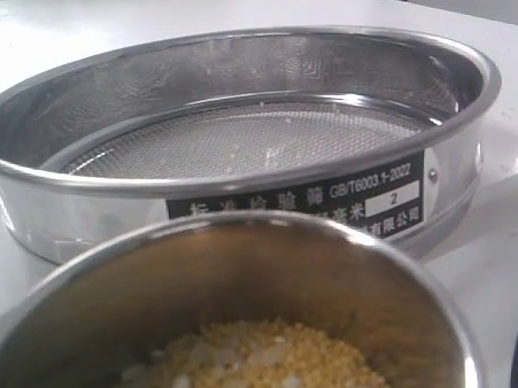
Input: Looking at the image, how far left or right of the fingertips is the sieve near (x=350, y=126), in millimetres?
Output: 37 mm right
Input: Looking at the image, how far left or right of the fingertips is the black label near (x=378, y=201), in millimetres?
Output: 27 mm right
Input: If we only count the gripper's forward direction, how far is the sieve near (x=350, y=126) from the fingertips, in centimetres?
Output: 20.6 cm
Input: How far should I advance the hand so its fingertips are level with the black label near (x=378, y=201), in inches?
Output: 2.0 in
